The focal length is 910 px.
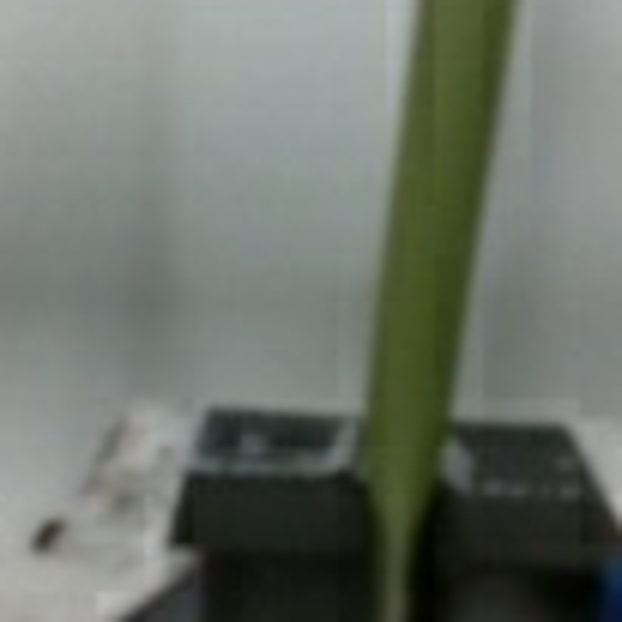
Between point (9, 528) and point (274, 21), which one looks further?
point (9, 528)

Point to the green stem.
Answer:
(425,268)

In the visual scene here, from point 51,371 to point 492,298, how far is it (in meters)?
0.069

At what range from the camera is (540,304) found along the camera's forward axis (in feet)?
0.455

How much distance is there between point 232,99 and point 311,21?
1.5 centimetres

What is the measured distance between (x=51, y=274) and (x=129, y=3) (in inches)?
1.58

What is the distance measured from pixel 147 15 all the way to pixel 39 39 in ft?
0.049

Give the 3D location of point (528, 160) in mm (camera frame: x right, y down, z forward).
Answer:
(31, -22, 131)

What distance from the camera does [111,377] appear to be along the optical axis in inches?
5.68

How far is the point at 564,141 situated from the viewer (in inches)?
5.13

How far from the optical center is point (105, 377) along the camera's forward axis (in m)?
0.144

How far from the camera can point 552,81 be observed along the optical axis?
0.128 m

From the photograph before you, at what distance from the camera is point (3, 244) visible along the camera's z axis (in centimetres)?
13.7

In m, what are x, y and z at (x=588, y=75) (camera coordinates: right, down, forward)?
(0.038, -0.032, 0.127)

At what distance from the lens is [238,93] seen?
0.129m

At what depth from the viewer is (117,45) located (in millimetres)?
127
